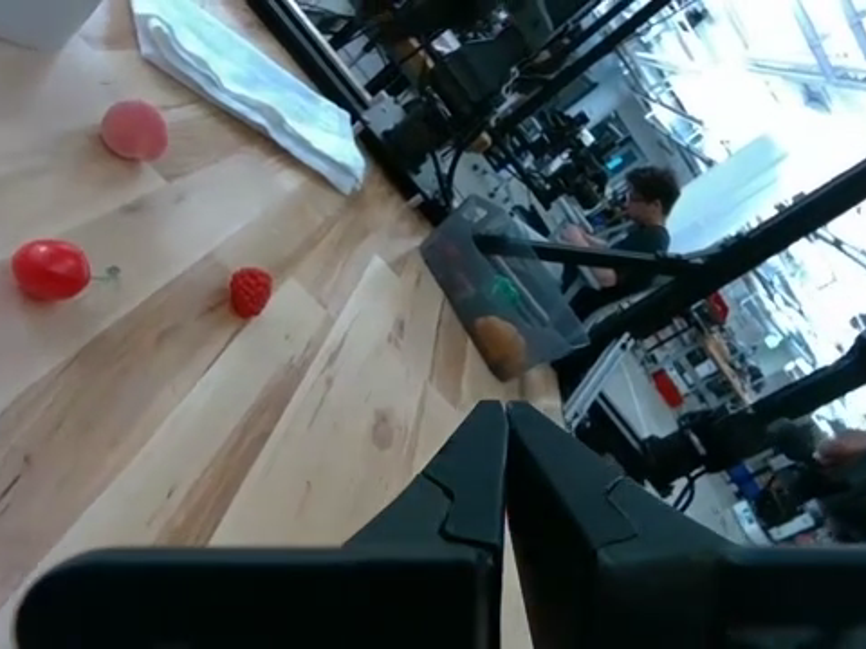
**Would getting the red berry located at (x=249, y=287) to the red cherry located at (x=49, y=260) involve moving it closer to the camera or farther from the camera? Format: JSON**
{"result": "closer"}

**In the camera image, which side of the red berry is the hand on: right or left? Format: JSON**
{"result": "right"}

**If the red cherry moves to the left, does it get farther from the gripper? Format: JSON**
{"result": true}

